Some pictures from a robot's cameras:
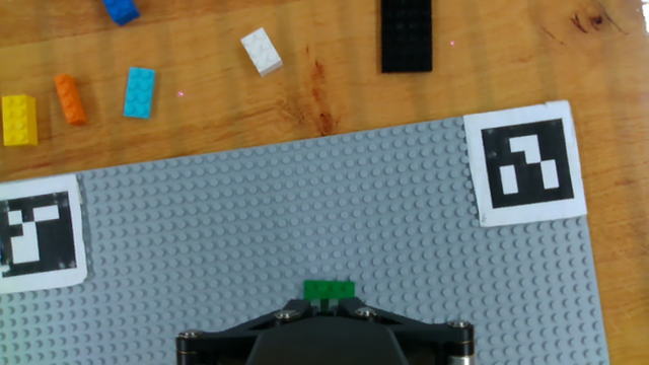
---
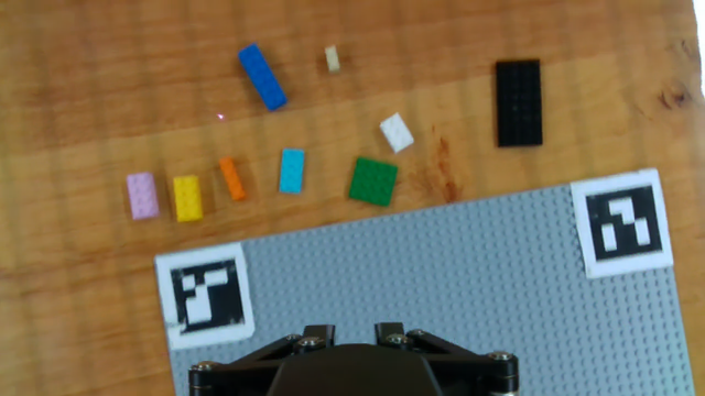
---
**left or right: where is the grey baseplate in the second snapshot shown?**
right

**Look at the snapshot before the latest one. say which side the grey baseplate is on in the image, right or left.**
left

